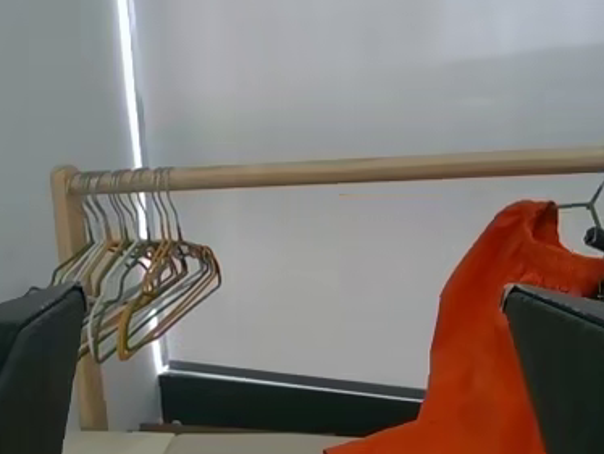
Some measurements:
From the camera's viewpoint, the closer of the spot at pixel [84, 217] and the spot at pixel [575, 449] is the spot at pixel [575, 449].
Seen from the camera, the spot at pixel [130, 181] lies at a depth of 77.9 centimetres.
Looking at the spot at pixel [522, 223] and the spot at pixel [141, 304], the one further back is the spot at pixel [141, 304].
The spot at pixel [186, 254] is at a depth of 85.2 centimetres.
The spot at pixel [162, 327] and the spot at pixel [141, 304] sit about 3.9 centimetres from each other.
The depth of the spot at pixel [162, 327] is 74.6 centimetres.
